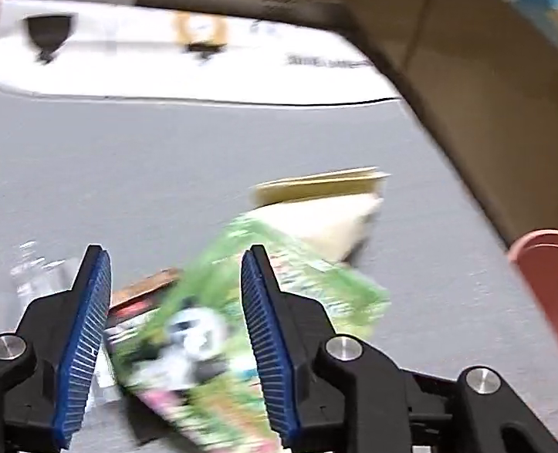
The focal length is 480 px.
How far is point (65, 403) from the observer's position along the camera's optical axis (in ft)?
0.227

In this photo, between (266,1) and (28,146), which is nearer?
(28,146)

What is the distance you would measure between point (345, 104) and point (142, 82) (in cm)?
20.3

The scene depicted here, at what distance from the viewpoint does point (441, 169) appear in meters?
0.423

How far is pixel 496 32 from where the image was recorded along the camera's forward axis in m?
0.746

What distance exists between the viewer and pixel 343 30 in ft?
4.457

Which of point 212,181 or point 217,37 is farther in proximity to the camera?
point 217,37

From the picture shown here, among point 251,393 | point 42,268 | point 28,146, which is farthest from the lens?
point 28,146

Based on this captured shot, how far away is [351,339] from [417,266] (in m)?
0.275

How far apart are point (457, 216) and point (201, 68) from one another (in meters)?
0.282

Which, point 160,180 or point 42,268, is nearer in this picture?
point 42,268

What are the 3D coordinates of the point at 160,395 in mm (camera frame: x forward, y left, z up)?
(213, 52, -82)

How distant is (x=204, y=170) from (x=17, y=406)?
0.305m

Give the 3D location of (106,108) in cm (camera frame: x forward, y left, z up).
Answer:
(38.0, 14.8, 10.0)

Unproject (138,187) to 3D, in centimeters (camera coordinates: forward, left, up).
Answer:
(33.0, 10.0, 2.7)

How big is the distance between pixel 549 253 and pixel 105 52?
532 millimetres

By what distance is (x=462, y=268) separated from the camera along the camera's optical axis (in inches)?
13.74

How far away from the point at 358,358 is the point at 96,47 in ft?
1.443

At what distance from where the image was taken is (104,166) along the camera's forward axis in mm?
334

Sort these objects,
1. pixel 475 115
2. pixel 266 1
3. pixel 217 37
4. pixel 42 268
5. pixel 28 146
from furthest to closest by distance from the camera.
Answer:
pixel 266 1 → pixel 475 115 → pixel 217 37 → pixel 28 146 → pixel 42 268

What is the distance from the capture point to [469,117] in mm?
857

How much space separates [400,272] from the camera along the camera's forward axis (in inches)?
13.33

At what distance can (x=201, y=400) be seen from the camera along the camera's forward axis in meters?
0.215
